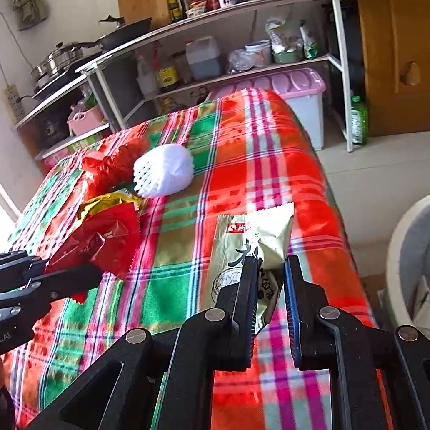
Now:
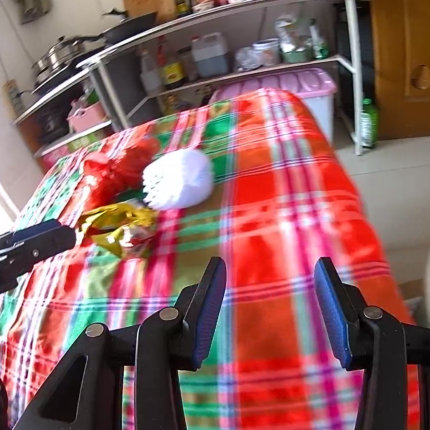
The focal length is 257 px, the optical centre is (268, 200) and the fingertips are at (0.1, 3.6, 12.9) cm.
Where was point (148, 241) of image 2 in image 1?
[137, 223]
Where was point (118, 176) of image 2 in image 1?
[113, 171]
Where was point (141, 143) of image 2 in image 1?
[134, 142]
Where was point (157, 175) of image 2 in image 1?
[144, 167]
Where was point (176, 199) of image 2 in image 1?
[160, 187]
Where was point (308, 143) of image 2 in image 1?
[279, 136]
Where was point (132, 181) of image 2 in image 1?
[125, 175]
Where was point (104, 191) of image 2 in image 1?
[100, 184]
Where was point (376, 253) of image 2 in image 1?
[333, 229]
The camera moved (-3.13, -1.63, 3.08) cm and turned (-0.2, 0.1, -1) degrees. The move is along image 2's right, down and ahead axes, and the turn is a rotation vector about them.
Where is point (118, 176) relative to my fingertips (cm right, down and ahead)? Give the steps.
In image 1: (113, 171)
Lens distortion: too large to triangulate
Estimated depth ≈ 27.3 cm
Right of the camera ≈ -18.2 cm
Down from the camera ≈ -2.9 cm
From the fingertips = (right, down, depth) − fingertips = (-18.2, -2.9, 27.3) − (0.1, 3.6, 12.9) = (-18.3, -6.5, 14.4) cm
If I closed now, would that point be between the fingertips? no
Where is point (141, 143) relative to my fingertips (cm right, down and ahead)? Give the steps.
In image 1: (134, 142)
Lens distortion: too large to triangulate
Estimated depth ≈ 29.4 cm
Right of the camera ≈ -16.2 cm
Down from the camera ≈ -7.3 cm
From the fingertips = (right, down, depth) − fingertips = (-16.2, -7.3, 29.4) − (0.1, 3.6, 12.9) = (-16.3, -10.9, 16.5) cm
If I closed now, would that point be between the fingertips? no
